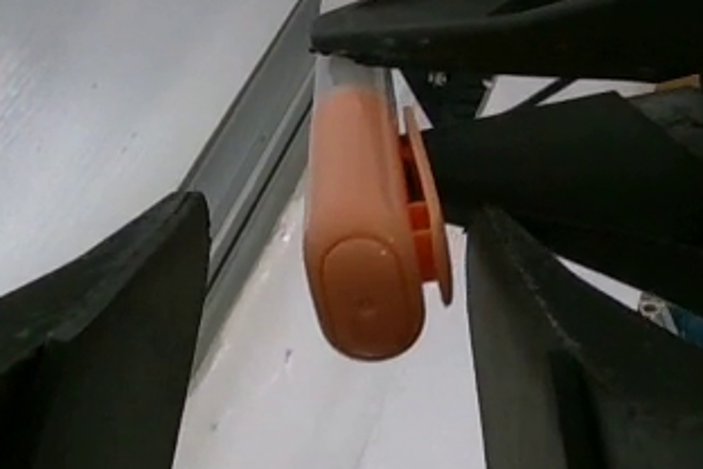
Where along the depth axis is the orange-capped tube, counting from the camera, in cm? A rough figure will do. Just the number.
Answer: 11
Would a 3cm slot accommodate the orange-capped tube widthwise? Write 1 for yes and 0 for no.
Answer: 1
